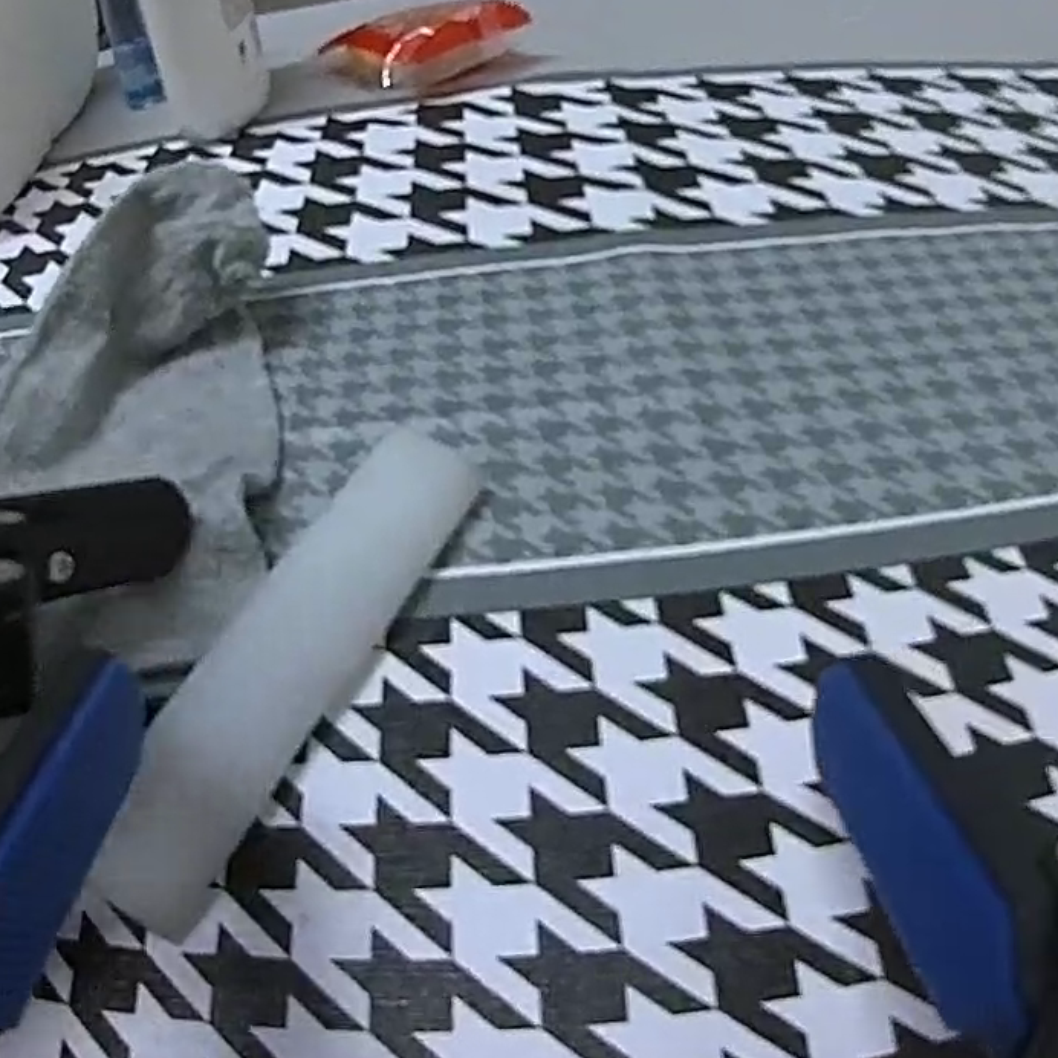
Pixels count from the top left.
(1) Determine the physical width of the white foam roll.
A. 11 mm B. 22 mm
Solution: B
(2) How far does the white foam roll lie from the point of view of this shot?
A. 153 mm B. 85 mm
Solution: A
